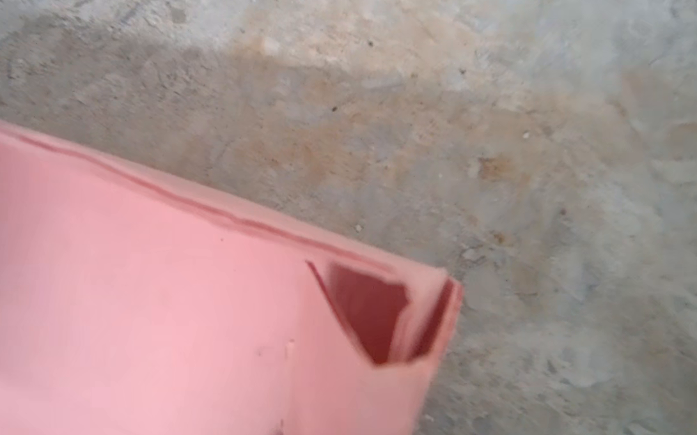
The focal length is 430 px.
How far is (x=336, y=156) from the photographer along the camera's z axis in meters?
0.133

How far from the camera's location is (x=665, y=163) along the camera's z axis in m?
0.120

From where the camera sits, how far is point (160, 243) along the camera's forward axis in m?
0.110

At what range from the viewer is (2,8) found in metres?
0.158

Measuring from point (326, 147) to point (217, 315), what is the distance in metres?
0.057

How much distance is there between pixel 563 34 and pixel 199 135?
0.113 m

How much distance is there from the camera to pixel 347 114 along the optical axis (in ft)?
0.441

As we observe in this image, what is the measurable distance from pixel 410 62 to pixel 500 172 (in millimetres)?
41

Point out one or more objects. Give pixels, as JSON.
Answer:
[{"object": "wall", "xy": [353, 418]}]

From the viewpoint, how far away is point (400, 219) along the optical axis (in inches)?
5.03

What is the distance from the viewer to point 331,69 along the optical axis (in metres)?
0.137

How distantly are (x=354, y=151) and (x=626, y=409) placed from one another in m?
0.099

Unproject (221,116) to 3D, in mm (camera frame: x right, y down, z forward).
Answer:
(-42, -30, 140)

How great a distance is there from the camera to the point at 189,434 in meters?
0.107

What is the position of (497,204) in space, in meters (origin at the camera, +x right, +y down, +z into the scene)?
(0.042, -0.003, 0.125)
